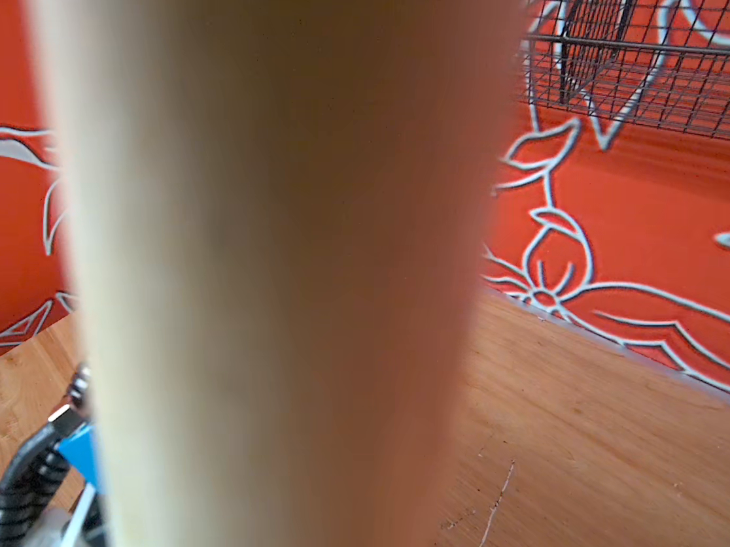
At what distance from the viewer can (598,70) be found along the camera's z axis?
18.98 inches

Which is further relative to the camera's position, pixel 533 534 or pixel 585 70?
pixel 585 70

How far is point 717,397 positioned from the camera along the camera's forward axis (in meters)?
0.529

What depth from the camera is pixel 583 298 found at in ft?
1.957

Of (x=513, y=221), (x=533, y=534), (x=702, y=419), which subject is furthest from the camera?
(x=513, y=221)

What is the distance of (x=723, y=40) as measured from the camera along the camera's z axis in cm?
42.8

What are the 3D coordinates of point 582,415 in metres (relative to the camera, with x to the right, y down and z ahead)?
(0.206, 0.134, 0.501)

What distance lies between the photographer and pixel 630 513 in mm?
431

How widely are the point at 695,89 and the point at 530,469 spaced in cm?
33.4

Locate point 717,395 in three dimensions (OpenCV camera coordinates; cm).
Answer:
(33.5, 11.5, 53.2)

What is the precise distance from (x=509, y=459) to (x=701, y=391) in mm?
214

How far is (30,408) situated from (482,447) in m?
0.504

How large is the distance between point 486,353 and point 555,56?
291mm

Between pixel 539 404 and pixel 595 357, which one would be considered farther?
pixel 595 357

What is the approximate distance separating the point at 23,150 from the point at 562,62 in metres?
0.610

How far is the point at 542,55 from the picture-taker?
0.499 m

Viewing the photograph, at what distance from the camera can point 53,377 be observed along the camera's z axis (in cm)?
47.3

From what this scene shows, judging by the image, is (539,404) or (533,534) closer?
(533,534)

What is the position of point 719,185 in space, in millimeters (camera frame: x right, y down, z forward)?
(297, -69, 478)

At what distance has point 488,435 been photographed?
0.474 metres

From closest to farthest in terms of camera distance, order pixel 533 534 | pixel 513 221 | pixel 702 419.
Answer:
pixel 533 534, pixel 702 419, pixel 513 221

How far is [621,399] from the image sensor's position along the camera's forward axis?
0.519 metres

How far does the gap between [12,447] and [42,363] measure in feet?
0.376
